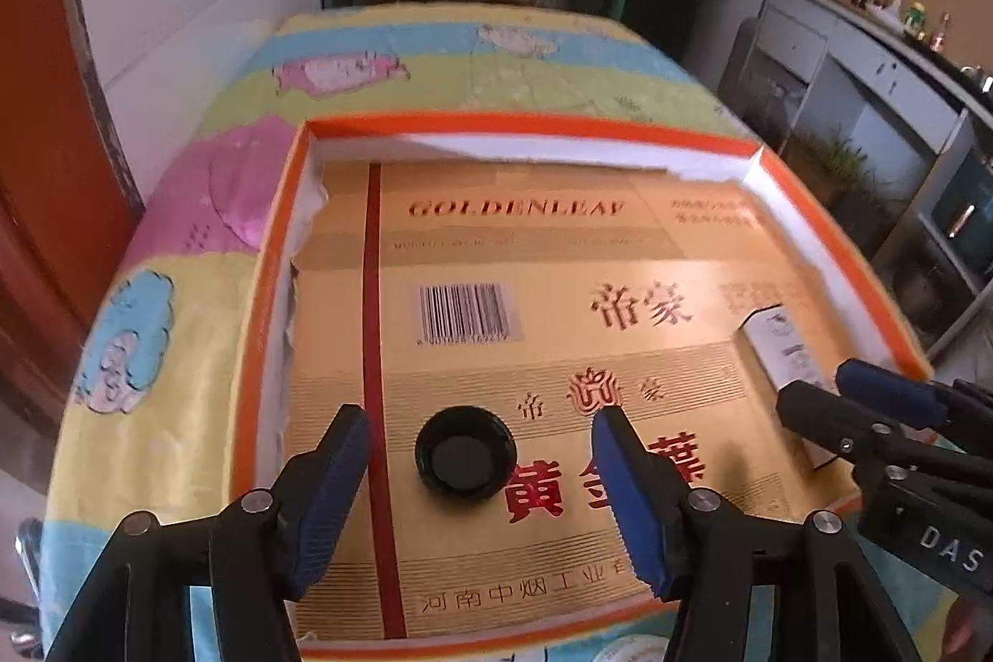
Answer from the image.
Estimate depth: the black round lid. 12.7 cm.
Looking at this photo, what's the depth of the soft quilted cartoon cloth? 12.6 cm.
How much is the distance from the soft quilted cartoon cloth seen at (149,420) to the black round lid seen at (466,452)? 12.0 cm.
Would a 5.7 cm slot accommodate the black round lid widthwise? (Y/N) Y.
